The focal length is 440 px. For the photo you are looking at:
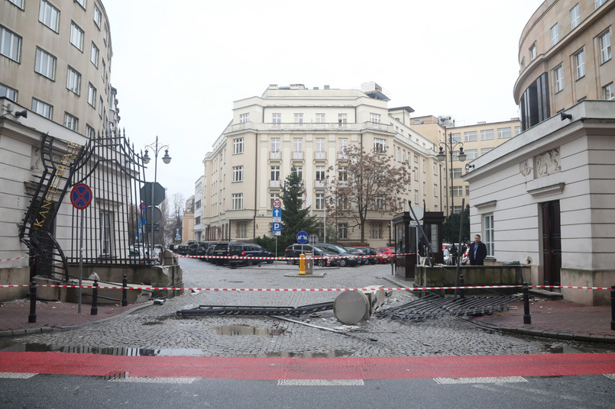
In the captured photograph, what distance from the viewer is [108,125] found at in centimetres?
3925

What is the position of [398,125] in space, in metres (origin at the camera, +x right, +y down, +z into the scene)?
(12.35, -10.75, 60.44)

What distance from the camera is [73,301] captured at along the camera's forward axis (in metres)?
12.4

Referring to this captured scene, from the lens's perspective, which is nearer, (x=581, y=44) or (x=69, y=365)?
(x=69, y=365)

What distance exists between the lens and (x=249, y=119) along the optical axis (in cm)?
5453

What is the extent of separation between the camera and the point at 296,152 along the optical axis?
53406 millimetres

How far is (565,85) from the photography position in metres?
26.2

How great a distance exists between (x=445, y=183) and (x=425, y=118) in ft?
39.7

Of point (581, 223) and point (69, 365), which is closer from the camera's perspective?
point (69, 365)

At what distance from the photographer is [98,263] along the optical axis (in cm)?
1356

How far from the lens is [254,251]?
101 ft

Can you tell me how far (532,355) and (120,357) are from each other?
6.24 m

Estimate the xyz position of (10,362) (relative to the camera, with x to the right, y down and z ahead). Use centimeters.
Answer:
(-417, 221, 623)

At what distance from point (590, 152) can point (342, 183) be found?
37656 mm

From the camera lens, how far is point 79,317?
386 inches

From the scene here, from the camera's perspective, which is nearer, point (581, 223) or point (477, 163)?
point (581, 223)

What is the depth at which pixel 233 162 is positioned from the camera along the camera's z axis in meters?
54.8

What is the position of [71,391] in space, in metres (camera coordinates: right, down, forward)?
(-2.67, 2.11, 5.03)

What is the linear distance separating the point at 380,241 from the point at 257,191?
1554cm

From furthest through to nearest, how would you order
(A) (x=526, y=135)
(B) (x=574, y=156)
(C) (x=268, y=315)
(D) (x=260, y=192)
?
(D) (x=260, y=192), (A) (x=526, y=135), (B) (x=574, y=156), (C) (x=268, y=315)

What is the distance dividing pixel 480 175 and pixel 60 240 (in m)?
16.5

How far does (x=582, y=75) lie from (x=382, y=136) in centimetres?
2977

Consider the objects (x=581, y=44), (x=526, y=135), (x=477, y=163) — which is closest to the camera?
(x=526, y=135)
